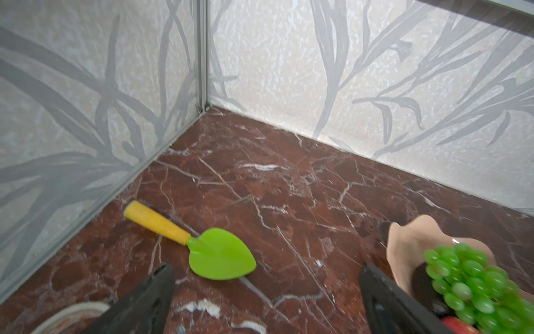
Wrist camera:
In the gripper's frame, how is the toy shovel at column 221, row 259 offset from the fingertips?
left by 6.6 centimetres, down by 16.1 centimetres, forward by 13.7 centimetres

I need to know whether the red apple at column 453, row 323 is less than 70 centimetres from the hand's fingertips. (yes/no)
yes

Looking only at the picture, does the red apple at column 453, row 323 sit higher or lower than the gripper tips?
lower

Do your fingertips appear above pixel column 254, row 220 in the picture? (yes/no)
no

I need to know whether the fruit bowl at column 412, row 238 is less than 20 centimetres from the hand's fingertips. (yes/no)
no

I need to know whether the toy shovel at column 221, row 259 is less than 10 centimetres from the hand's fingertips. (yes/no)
no

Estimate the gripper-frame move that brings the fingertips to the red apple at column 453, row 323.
right by 25.0 centimetres, down by 19.6 centimetres, forward by 7.0 centimetres

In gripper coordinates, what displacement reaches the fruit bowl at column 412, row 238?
right by 28.1 centimetres, down by 18.5 centimetres, forward by 19.5 centimetres

